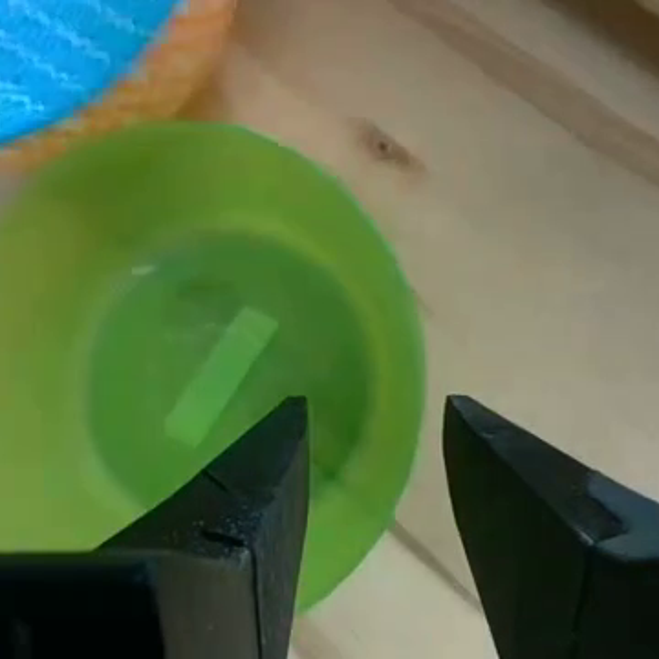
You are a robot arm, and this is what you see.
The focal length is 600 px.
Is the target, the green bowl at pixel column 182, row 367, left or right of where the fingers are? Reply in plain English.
My answer: left.
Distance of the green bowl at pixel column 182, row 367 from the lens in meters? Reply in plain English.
Estimated at 0.182 m.
